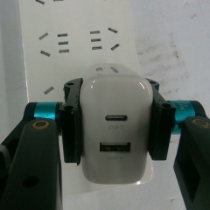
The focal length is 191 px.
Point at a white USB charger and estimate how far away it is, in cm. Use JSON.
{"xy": [115, 127], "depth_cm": 8.9}
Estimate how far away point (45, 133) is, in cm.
7.0
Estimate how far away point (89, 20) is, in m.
0.148
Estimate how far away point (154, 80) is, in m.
0.178
